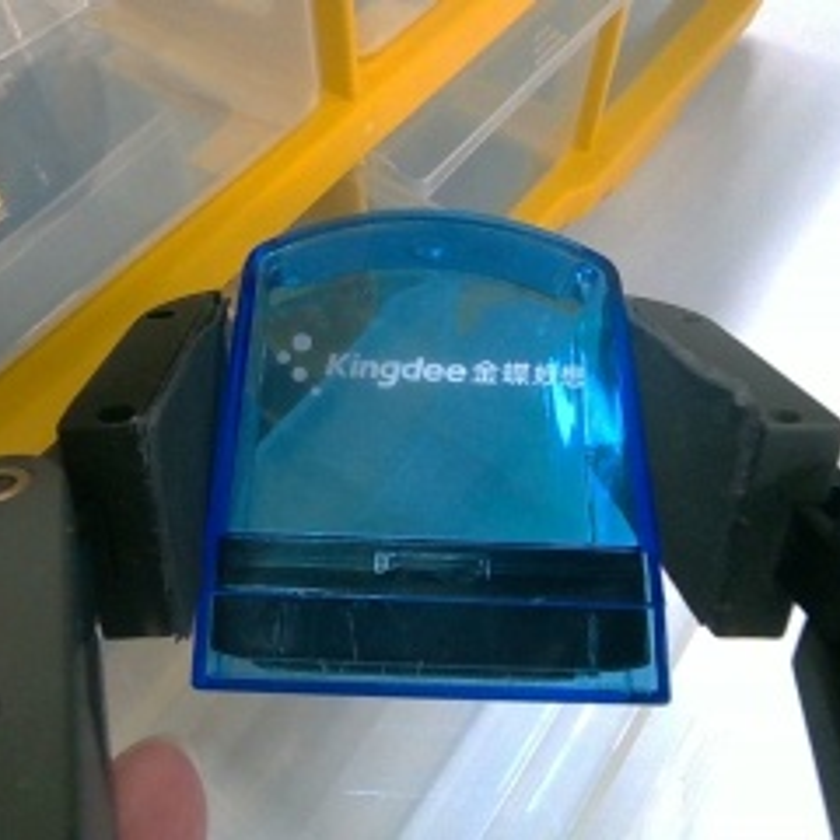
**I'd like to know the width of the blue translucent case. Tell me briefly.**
Around 5 cm, I'd say.

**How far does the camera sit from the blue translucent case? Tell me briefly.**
8 cm or so.

